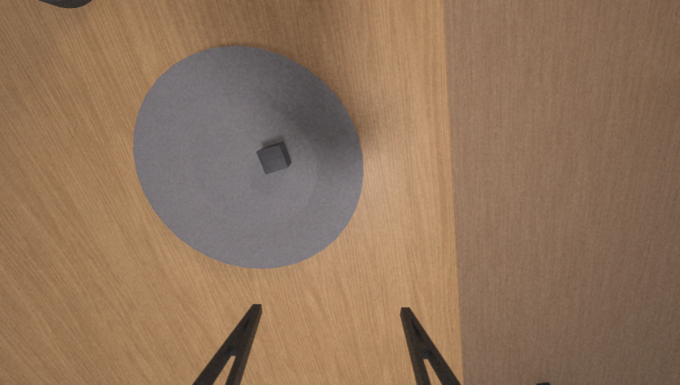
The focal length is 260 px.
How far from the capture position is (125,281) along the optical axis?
35.7 cm

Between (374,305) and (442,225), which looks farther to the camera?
(374,305)

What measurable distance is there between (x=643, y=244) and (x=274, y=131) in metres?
1.931

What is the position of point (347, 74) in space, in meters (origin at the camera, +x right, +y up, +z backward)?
(0.008, 0.125, -0.272)

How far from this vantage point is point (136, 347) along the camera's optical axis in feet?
1.306

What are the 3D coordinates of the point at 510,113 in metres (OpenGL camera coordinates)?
(0.716, 0.332, -1.076)

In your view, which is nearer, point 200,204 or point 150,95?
point 150,95

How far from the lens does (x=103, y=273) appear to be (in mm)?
352

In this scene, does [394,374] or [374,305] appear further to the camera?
[394,374]

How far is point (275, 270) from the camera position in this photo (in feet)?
1.161

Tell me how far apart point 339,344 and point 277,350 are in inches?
3.87

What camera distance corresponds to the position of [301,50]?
26.4cm

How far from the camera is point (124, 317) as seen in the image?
37.8cm

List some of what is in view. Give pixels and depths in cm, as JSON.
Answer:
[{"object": "block", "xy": [274, 157], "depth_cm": 27.1}, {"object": "plate", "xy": [221, 165], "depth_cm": 29.9}]

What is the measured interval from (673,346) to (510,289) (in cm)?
117.1

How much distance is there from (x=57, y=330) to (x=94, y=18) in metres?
0.441

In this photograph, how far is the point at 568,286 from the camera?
4.533 feet

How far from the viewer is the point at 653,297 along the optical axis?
141.3 cm
